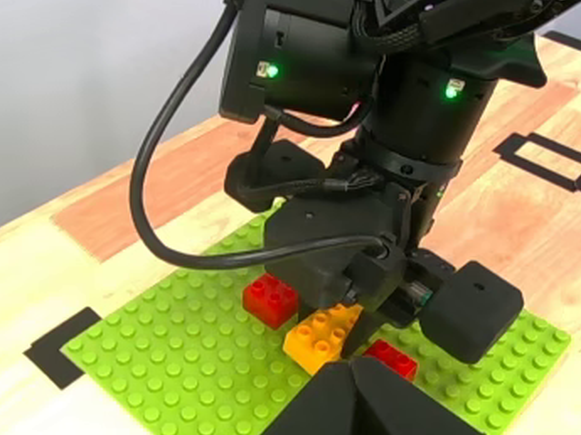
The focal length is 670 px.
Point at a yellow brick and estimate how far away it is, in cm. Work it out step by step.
Location: (312, 343)
Opposite edges: (313, 316), (339, 353)
Span in pixels = sqrt((339 - 313)^2 + (353 - 316)^2) = 45 px
True span: about 3.1 cm
Distance from the camera = focal length * true span / span in pixels = 670 * 3.1 / 45 = 46.2 cm
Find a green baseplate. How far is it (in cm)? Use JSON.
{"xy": [196, 368], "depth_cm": 44.1}
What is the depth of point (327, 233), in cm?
32.9
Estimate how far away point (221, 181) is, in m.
0.593
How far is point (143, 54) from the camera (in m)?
1.233
